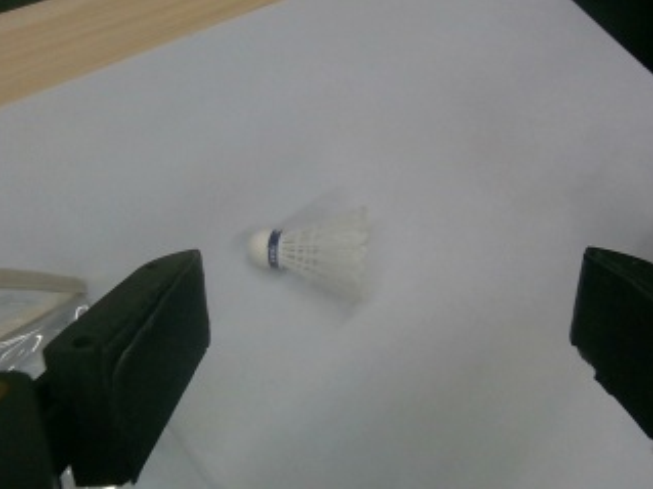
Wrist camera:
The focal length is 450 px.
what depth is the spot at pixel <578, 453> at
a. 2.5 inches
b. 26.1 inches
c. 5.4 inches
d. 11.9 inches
d
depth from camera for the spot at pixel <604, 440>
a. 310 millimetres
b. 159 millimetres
a
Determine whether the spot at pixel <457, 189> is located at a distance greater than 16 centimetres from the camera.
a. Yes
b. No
a
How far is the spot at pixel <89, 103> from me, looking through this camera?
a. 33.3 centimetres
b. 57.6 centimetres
a
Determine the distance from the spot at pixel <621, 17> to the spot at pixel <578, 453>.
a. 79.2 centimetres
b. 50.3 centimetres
b
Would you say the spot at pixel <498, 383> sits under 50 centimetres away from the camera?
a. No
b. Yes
b
